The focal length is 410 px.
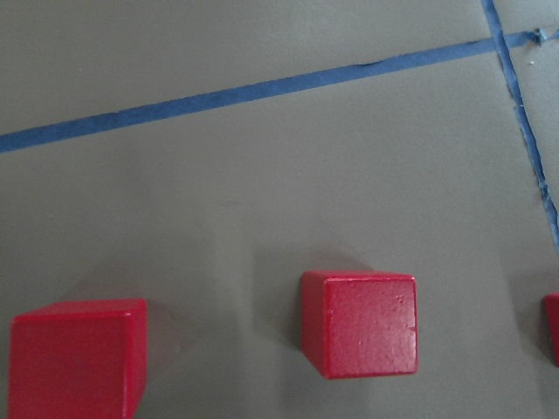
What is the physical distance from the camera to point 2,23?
0.766 ft

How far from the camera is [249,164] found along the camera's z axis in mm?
250

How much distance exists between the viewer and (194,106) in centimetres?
24.8

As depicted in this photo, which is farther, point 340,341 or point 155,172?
point 155,172

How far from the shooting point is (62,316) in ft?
0.581

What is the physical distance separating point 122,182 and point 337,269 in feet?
0.457

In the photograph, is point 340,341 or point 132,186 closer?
point 340,341

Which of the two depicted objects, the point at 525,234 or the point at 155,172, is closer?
the point at 155,172

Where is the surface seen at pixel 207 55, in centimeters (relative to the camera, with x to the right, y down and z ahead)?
(-4.5, -9.7, 25.2)

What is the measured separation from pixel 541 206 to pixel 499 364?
11.2 centimetres

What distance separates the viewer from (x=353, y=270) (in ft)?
0.838

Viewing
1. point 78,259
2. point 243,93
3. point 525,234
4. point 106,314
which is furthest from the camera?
point 525,234

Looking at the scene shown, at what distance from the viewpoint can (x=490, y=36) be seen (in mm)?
288

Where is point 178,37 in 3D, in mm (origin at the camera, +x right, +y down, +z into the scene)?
(-62, -108, 250)

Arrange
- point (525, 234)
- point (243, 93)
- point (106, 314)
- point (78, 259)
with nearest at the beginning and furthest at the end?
point (106, 314) → point (78, 259) → point (243, 93) → point (525, 234)

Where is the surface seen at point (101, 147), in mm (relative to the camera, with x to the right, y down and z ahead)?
(-104, -37, 237)

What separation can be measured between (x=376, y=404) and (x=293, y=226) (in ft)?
0.397

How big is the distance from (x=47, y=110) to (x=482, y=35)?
29.0 centimetres

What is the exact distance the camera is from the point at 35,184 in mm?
229

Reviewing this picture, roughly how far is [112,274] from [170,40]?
145 millimetres

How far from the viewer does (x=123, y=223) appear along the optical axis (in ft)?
0.772

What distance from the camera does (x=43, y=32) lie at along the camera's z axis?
237mm

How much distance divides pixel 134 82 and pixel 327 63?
0.122 metres
